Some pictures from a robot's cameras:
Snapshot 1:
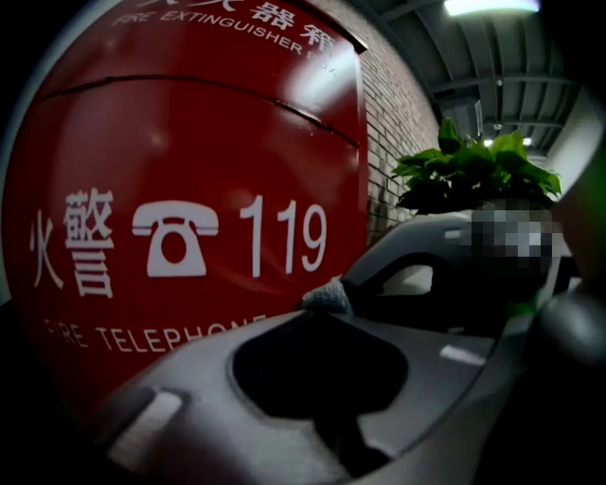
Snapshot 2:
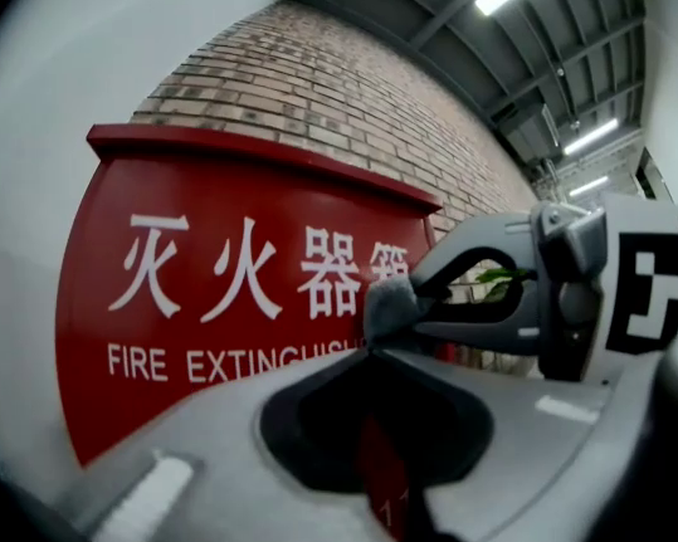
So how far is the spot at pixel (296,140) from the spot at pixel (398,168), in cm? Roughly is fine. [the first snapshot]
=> 54 cm
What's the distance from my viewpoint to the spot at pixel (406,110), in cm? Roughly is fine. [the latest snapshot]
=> 66 cm
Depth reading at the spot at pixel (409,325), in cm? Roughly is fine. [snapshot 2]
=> 13 cm
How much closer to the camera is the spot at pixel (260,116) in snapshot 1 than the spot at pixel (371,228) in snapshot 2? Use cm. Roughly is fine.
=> 9 cm
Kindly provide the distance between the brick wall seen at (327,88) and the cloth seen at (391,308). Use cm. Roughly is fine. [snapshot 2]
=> 72 cm
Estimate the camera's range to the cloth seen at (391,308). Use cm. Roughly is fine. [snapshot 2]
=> 13 cm
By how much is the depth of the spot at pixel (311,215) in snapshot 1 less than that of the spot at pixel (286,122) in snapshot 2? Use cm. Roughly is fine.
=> 28 cm
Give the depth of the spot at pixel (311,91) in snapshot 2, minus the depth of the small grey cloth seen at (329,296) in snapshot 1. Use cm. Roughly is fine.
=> 35 cm
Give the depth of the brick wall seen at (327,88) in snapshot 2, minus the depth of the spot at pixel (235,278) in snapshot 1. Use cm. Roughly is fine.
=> 39 cm
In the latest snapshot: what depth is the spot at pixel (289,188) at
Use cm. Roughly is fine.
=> 14 cm
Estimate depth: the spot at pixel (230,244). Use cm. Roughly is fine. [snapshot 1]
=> 8 cm
